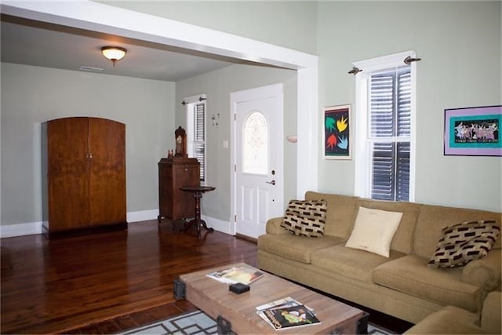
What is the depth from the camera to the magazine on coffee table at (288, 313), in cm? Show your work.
Opposite edges: (256, 307), (320, 322)
True size across the line of sight ≈ 38.0 cm
Size in pixels = √((320 - 256)² + (322 - 307)²) = 66 px
Focal length ≈ 390 px
Distance from the camera = focal length · true size / size in pixels = 390 · 38.0 / 66 = 224.5 cm
